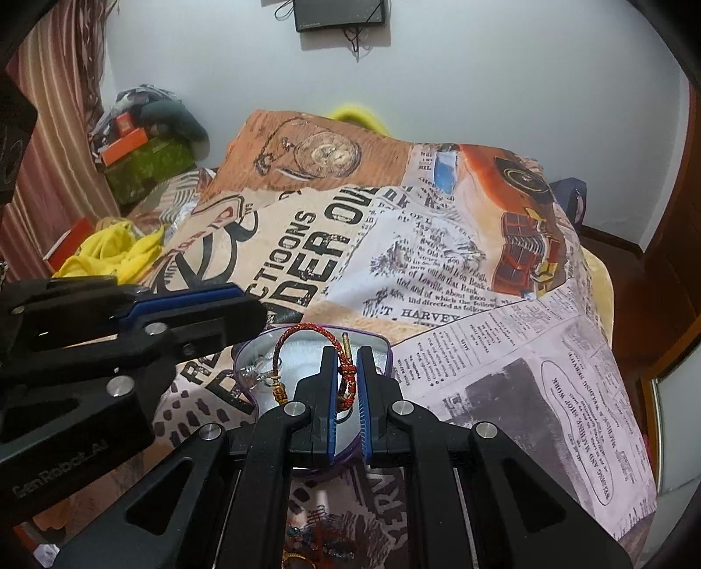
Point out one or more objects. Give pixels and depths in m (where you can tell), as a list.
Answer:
- clear purple-rimmed tray (380,346)
- screen (342,13)
- newspaper-print bedspread (438,262): 0.241 m
- red braided bracelet (306,331)

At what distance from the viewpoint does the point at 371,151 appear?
0.51m

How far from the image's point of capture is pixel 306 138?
0.49 metres

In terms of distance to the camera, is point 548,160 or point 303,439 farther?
point 548,160

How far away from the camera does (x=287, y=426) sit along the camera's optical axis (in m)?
0.07

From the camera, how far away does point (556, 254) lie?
27.7 cm

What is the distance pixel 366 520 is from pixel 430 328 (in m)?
0.14

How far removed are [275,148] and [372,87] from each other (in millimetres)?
860

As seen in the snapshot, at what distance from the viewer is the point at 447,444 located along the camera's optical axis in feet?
0.21

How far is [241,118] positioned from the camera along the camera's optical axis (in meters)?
1.21

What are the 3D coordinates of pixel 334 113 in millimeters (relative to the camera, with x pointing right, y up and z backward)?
(-34, 862, -1122)

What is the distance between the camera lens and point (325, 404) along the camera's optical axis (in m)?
0.08

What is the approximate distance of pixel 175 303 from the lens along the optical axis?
0.302 feet

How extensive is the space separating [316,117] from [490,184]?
42.1cm

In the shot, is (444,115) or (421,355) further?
(444,115)

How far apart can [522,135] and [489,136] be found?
0.603 ft

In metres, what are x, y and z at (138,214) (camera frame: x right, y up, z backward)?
(-0.812, 0.302, -0.831)
